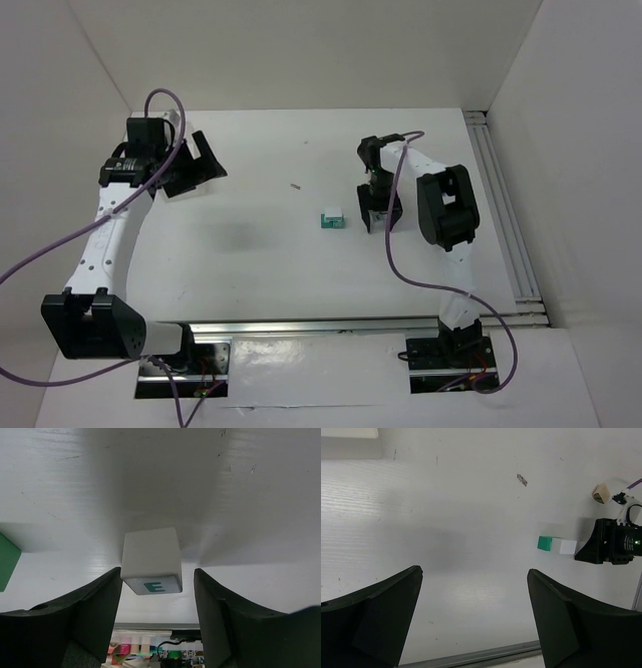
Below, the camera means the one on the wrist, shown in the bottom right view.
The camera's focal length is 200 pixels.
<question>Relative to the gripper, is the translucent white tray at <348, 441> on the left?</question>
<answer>yes</answer>
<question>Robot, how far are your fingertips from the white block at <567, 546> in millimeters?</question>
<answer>324</answer>
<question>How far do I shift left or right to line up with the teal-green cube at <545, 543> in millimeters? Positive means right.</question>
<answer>145</answer>
